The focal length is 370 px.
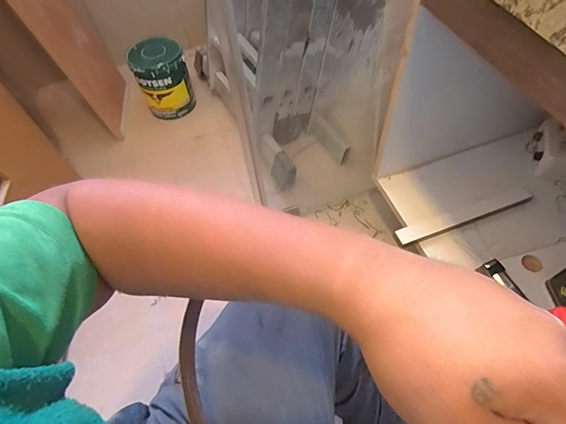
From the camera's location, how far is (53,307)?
0.720ft

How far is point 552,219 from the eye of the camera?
78.3cm

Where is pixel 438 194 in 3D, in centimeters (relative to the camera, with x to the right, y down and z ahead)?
(34.6, -3.9, 81.6)

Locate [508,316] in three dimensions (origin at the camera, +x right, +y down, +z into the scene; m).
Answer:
(0.097, 0.045, 0.157)

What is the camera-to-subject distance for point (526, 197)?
2.615ft

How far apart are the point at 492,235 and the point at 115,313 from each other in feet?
2.819

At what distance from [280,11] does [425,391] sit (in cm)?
84.2

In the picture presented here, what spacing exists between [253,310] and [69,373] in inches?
11.60

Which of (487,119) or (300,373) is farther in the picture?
(487,119)

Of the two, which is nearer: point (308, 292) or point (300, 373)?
point (308, 292)

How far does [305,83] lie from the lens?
1.007 metres

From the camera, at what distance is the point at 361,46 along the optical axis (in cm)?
62.0

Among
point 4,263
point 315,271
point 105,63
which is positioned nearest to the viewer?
point 315,271

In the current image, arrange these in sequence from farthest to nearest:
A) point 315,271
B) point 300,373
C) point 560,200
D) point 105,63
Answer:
point 105,63, point 560,200, point 300,373, point 315,271

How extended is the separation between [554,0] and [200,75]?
119.9 centimetres

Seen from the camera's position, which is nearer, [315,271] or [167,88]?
[315,271]

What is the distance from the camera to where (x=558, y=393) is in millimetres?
138

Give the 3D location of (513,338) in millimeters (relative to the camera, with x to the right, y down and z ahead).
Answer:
(93, 51, 148)

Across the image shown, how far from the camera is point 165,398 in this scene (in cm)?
45.3

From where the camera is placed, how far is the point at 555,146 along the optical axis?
800 millimetres

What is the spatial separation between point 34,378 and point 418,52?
81.7 cm

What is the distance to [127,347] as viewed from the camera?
0.822 metres

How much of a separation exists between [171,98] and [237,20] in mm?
322
